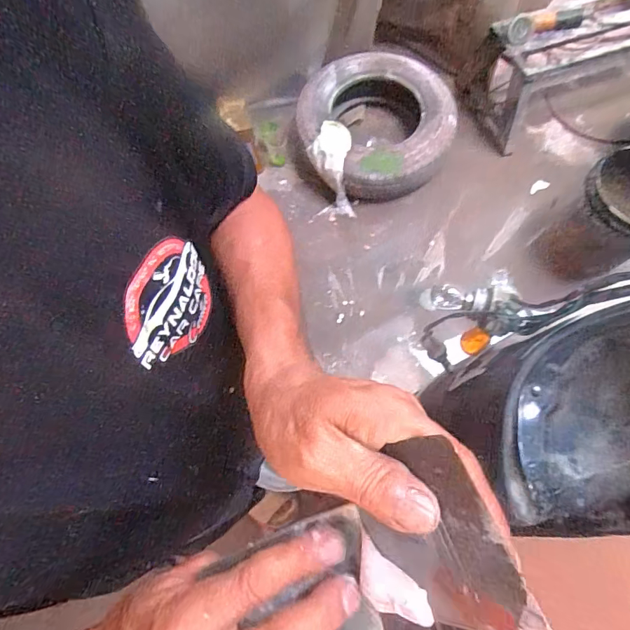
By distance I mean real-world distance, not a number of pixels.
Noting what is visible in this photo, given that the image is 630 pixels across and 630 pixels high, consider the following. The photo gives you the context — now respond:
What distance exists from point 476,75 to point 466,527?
2.10 meters

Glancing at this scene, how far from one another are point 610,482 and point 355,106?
1844 millimetres

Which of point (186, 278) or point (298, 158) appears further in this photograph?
point (298, 158)

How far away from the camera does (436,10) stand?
5.569ft

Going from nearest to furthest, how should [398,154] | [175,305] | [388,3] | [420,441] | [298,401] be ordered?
[420,441] < [298,401] < [175,305] < [398,154] < [388,3]

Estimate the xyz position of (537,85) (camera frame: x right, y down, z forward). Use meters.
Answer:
(0.991, -1.026, 1.744)

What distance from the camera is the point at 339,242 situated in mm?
1610

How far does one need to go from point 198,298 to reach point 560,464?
0.26 meters

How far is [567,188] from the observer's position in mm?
1622

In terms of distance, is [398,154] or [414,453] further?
[398,154]

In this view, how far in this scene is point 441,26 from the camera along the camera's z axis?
1.73 metres

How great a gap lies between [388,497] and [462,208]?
5.780 feet

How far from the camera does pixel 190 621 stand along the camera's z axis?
204mm

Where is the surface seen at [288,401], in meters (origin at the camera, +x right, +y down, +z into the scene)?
(-0.014, 0.045, 0.224)

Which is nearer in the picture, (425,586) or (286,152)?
(425,586)

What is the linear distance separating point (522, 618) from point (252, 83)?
6.617 feet

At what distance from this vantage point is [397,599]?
210 millimetres

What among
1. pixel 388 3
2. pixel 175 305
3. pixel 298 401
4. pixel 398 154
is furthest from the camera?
pixel 388 3

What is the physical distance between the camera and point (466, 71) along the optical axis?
5.918 feet

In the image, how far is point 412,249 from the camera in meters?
1.54

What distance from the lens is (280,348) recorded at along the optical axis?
0.27 metres

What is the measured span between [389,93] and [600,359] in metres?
1.72

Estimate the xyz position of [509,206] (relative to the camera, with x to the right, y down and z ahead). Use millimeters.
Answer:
(819, -464, 1689)
